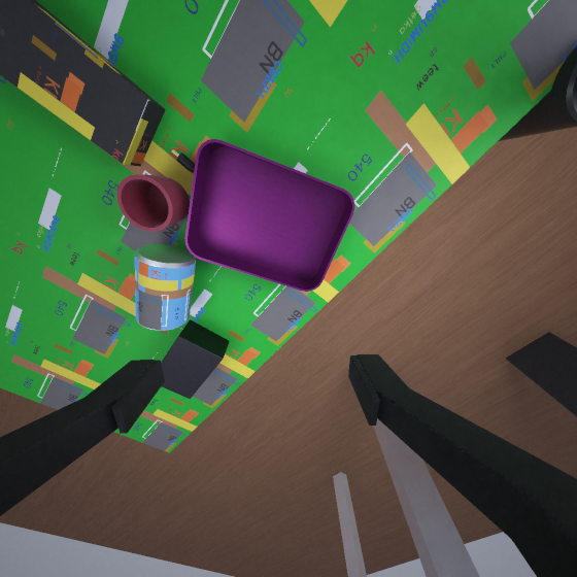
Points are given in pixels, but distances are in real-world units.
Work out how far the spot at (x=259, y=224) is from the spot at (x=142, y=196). 0.156 metres
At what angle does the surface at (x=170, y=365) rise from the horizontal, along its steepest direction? 0 deg
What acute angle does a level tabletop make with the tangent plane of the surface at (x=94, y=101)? 0 deg
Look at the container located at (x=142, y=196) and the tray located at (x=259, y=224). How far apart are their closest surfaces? 0.012 metres
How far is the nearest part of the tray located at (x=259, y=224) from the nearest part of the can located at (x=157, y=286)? 0.009 metres
